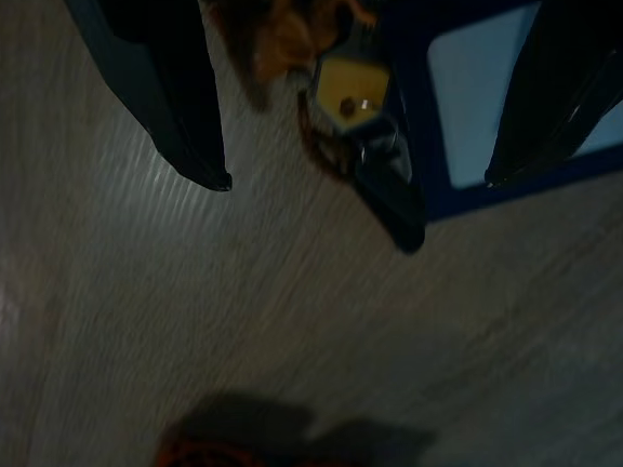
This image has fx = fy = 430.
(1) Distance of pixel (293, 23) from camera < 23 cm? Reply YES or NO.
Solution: YES
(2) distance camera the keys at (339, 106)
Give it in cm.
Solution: 12.0
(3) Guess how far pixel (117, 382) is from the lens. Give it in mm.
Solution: 206
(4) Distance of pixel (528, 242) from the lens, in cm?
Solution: 16.3
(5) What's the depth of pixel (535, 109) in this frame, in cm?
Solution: 8.6
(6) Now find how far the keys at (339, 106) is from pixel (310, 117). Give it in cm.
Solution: 1.3
